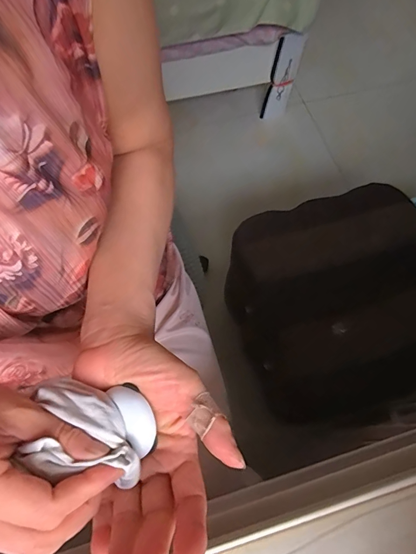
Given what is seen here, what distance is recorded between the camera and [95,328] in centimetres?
26.3

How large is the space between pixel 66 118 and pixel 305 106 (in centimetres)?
129.9

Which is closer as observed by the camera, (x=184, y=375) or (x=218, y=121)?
(x=184, y=375)

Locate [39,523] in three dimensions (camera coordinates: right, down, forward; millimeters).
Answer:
(-81, 118, 181)

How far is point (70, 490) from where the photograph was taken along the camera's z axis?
0.632ft

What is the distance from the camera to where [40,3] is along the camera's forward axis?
187 millimetres

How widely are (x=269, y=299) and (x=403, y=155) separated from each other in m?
0.95

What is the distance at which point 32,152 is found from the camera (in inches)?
8.70

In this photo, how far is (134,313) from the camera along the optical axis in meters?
0.27

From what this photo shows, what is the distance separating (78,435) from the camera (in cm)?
21.6

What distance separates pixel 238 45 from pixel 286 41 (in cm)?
17.0

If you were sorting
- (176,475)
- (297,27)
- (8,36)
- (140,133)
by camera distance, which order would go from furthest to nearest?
(297,27) → (140,133) → (176,475) → (8,36)

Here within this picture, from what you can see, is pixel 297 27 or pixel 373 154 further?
pixel 373 154

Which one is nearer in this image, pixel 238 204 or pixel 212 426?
pixel 212 426

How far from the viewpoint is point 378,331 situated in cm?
66.5

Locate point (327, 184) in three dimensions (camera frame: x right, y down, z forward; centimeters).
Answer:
(40.7, -31.4, 128.2)

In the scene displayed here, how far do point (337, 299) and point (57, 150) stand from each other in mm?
573

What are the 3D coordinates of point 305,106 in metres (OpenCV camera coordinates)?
(0.348, -0.608, 1.344)

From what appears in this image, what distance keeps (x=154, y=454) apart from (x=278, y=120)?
1319 millimetres

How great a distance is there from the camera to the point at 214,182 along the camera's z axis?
4.271 feet

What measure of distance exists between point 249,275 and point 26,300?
0.50 meters

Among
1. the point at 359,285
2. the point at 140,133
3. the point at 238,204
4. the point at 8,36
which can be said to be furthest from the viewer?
the point at 238,204

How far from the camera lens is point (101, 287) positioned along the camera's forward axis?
0.922 feet
